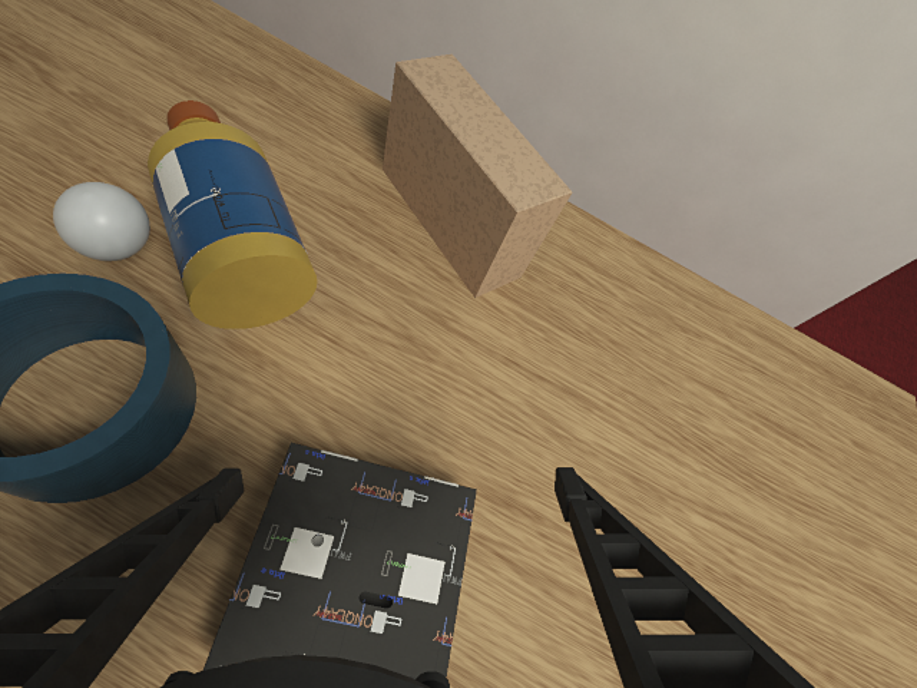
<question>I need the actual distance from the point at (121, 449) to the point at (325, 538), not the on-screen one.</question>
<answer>about 9.3 centimeters</answer>
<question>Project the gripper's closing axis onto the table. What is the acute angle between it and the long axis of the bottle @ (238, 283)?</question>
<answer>about 63 deg</answer>
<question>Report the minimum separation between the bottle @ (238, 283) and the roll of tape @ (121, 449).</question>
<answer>about 1.4 centimeters</answer>
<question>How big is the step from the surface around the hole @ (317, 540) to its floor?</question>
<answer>about 0.5 centimeters</answer>
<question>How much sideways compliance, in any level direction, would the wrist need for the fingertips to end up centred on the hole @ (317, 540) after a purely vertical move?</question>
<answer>about 2.8 centimeters</answer>
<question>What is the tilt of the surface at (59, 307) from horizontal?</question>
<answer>about 90 deg</answer>
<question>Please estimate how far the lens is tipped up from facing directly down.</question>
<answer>about 31 deg</answer>
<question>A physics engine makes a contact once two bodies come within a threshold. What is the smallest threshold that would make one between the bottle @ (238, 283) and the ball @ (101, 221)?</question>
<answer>about 0.9 centimeters</answer>
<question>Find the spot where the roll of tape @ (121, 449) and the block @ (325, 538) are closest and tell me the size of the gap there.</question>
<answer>about 5.6 centimeters</answer>
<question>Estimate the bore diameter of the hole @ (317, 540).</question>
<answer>about 0.5 centimeters</answer>
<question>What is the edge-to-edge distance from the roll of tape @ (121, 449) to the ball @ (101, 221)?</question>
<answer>about 3.3 centimeters</answer>
